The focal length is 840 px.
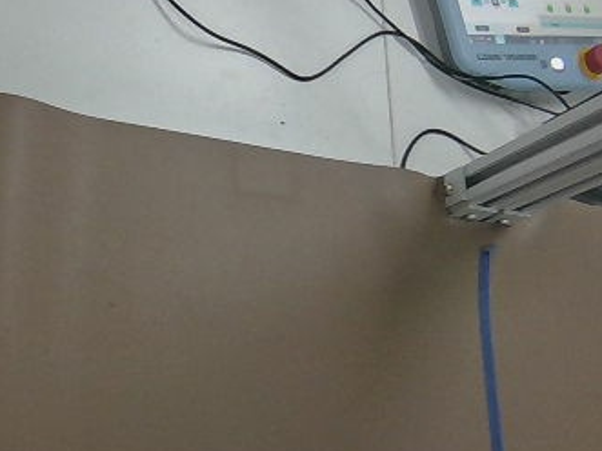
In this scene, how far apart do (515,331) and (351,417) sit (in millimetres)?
158

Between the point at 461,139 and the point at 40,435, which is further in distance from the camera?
the point at 461,139

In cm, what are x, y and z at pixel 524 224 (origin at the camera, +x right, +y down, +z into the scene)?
(17.2, -0.1, 66.0)

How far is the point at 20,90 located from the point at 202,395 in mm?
269

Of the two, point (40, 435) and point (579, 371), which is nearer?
point (40, 435)

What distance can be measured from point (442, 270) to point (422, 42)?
0.294 metres

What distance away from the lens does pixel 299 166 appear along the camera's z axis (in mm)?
571

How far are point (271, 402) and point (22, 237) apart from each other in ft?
0.581

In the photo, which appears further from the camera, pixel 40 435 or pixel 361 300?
pixel 361 300

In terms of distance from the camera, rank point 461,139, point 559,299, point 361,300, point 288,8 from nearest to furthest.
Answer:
point 361,300
point 559,299
point 288,8
point 461,139

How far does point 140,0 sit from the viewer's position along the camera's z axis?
2.213 ft

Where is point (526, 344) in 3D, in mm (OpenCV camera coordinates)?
(164, 87, 628)

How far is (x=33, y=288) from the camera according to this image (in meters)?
0.460

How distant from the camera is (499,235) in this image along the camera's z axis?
643 mm

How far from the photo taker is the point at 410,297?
0.587 metres

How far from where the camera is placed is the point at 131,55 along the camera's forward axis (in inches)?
25.84

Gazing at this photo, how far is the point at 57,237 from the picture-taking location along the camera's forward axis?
47.4 cm

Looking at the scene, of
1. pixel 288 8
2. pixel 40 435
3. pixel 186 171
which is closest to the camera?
pixel 40 435

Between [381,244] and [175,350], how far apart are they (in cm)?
17.0

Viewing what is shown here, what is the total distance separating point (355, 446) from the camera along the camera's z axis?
21.01 inches

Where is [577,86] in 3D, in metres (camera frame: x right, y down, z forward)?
(0.277, -0.140, 0.860)

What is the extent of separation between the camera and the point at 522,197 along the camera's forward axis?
0.587 metres

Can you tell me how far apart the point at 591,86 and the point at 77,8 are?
1.711ft
